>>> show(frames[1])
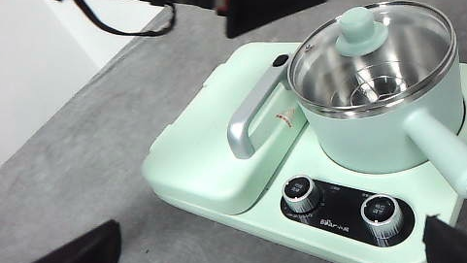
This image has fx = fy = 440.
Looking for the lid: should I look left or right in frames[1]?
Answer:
right
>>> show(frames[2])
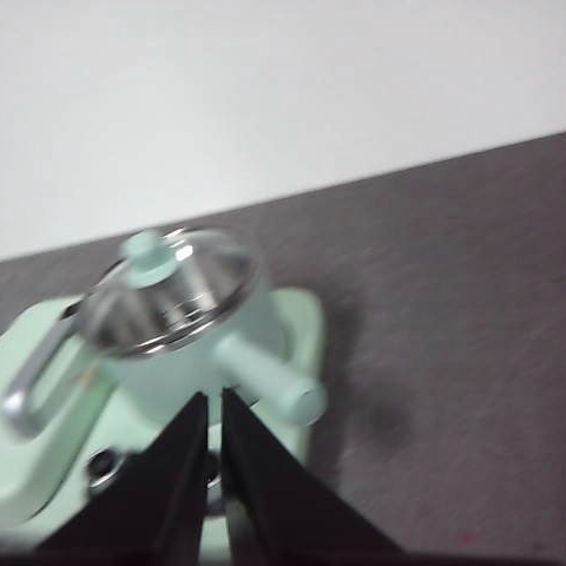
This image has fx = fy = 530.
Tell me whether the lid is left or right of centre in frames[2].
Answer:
left
